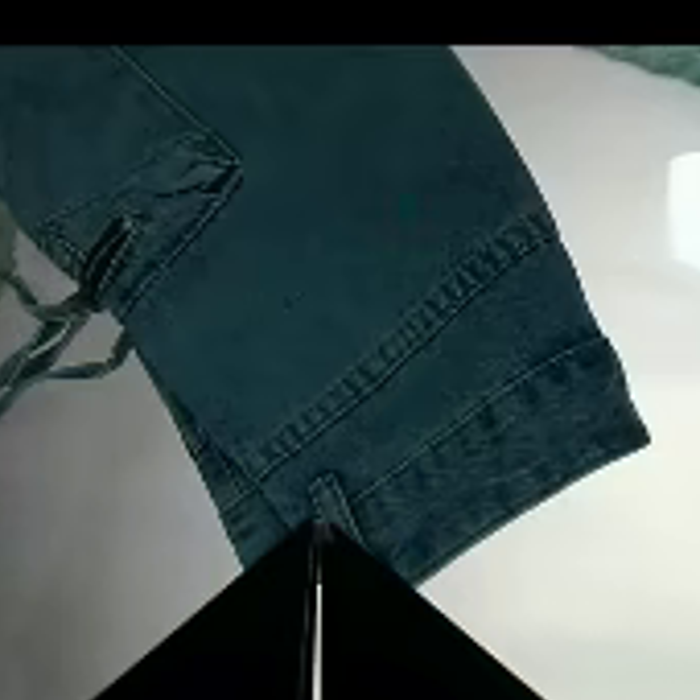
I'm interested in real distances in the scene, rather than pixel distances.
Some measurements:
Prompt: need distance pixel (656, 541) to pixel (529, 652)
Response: 7.0 cm

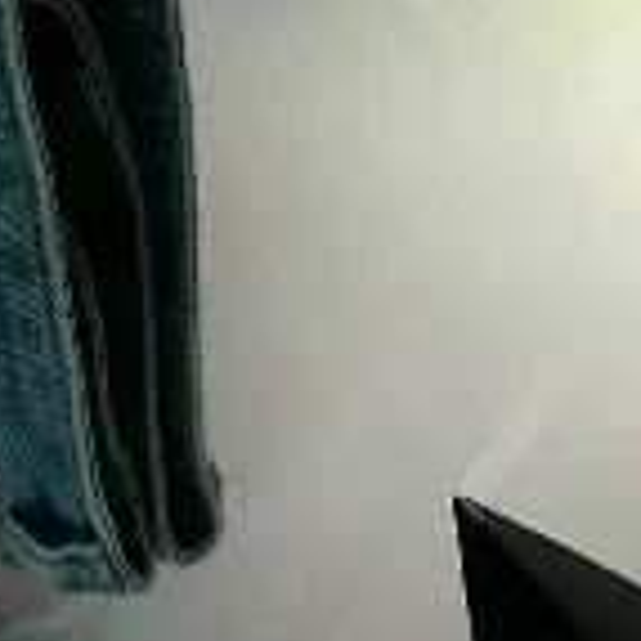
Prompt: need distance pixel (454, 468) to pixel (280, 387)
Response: 4.7 cm

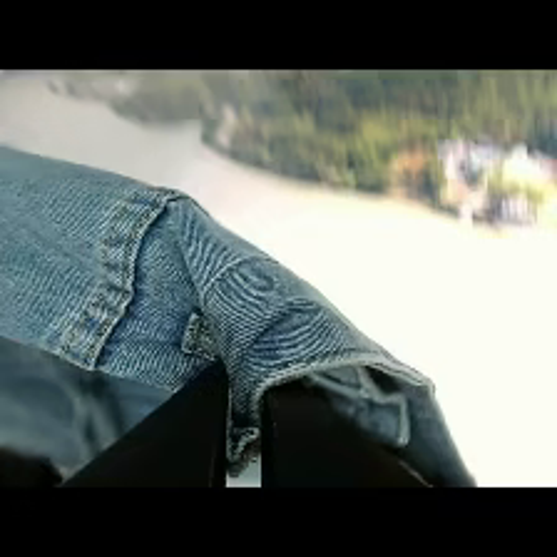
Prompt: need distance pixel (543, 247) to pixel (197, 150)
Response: 42.5 cm

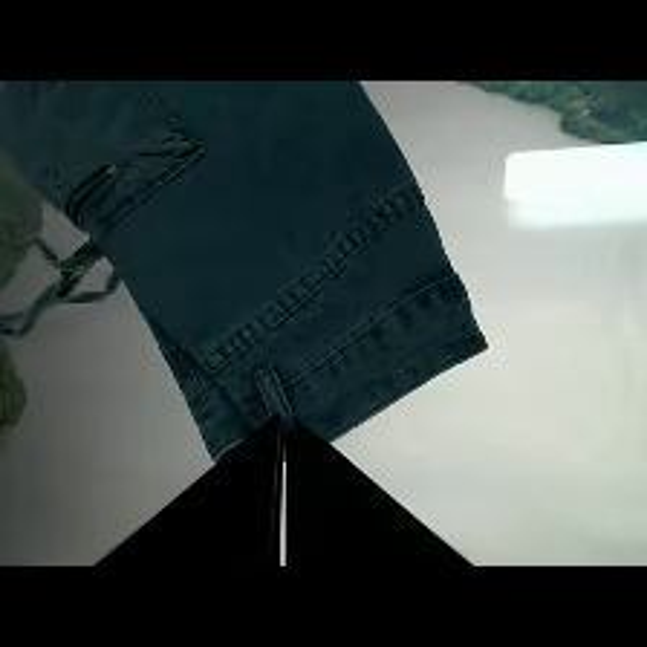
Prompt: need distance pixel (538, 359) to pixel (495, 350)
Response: 2.5 cm

